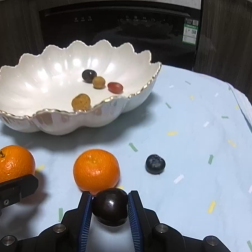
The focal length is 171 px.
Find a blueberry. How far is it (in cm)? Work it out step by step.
Pixel: (155, 163)
Edges: (145, 160), (164, 169)
Size in the image = sqrt((164 - 145)**2 + (169 - 160)**2) = 21 px
True size ~ 2.2 cm
Depth = focal length * true size / size in the image = 171 * 2.2 / 21 = 17.9 cm
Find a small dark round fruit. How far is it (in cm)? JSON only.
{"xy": [110, 207], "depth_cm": 11.1}
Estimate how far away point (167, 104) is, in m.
0.263
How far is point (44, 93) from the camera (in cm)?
29.4
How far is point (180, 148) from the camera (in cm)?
19.8
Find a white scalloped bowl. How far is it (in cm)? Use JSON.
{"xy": [40, 83], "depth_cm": 31.2}
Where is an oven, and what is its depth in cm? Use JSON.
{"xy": [121, 24], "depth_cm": 44.6}
